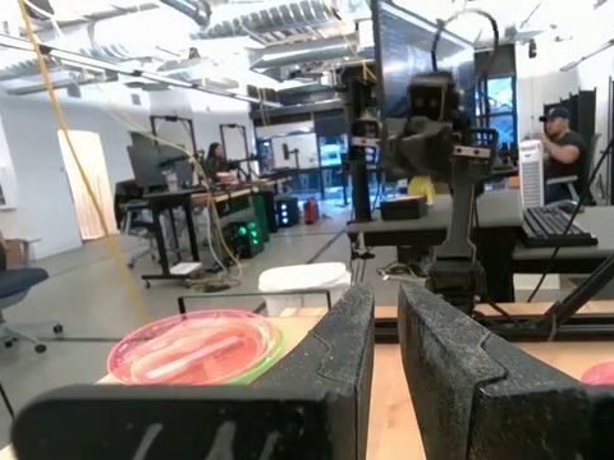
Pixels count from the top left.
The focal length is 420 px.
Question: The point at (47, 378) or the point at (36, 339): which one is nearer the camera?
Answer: The point at (47, 378).

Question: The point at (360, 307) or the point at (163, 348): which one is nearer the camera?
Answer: The point at (360, 307).

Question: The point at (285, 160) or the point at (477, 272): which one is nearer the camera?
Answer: The point at (477, 272).

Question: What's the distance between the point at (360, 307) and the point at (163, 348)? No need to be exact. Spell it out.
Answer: Sixteen inches.

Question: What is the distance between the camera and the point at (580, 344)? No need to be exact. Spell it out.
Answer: Twenty-five inches.

